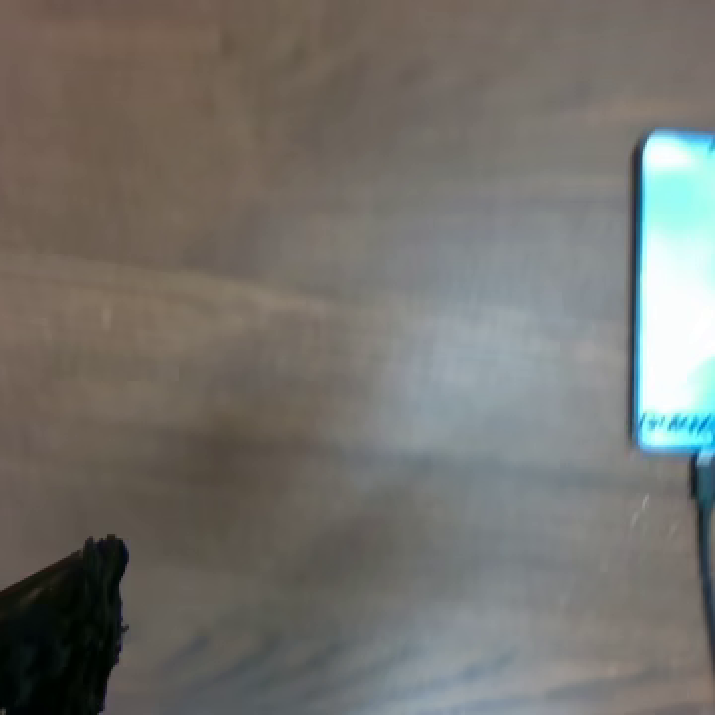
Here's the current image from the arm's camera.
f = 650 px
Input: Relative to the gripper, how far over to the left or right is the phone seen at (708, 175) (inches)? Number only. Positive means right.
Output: 5.4
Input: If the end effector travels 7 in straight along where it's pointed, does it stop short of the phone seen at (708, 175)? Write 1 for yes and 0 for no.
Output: 1
